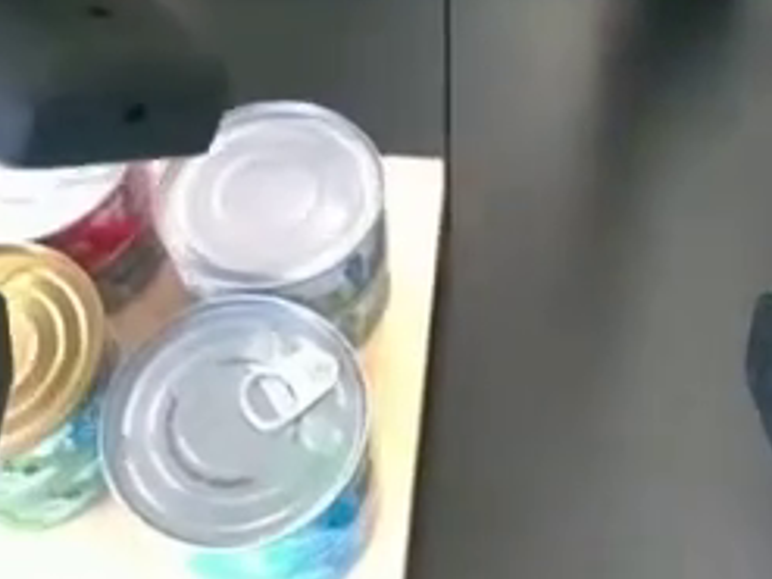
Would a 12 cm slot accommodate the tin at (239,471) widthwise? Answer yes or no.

Yes.

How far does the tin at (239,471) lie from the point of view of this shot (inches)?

12.0 in.

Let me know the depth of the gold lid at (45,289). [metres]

0.354 m.

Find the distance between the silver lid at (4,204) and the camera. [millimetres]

387 mm.

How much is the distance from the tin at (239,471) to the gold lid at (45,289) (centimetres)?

9.9 cm.

